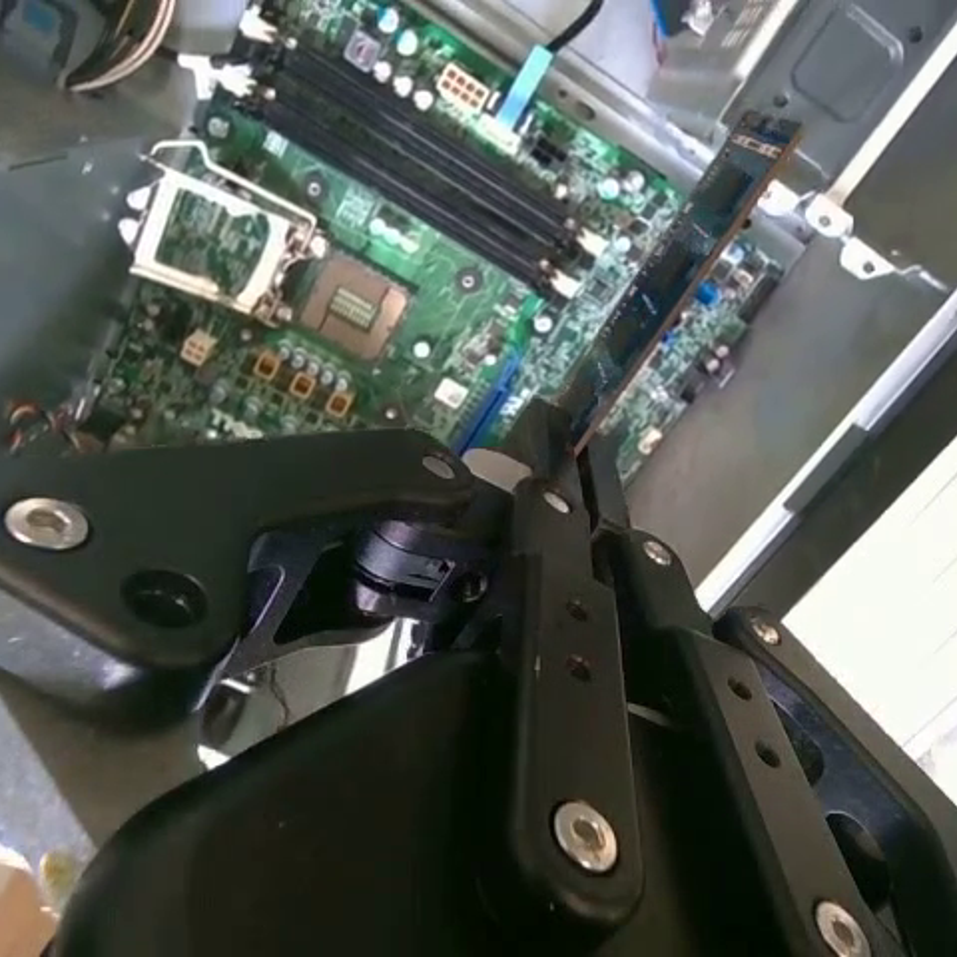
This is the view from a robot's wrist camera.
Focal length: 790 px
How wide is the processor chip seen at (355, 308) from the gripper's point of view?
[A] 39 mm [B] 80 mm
A
